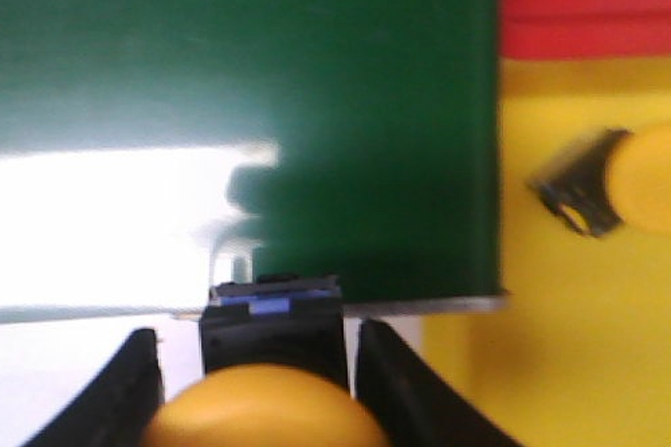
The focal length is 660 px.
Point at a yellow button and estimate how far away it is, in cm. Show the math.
Location: (650, 164)
Opposite edges: (647, 128), (647, 230)
Apparent size = 230 - 128 = 102 px
Real size: about 3.2 cm
Distance from the camera = focal length * real size / apparent size = 660 * 3.2 / 102 = 20.7 cm
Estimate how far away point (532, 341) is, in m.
0.28
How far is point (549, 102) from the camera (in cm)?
28.2
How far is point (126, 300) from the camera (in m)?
0.22
